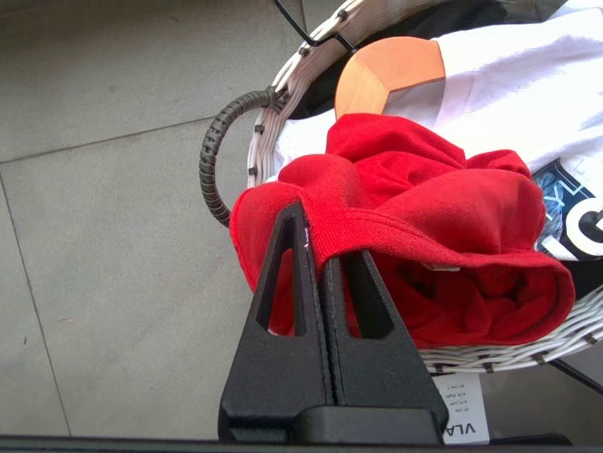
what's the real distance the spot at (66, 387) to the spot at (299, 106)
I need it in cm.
approximately 76.1 cm
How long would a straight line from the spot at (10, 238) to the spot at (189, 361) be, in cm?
approximately 41.7 cm
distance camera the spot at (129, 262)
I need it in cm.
approximately 74.0 cm
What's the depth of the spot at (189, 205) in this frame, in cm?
approximately 71.5 cm
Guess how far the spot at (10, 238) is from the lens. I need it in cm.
approximately 74.8 cm
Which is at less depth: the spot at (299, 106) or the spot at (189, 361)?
the spot at (299, 106)
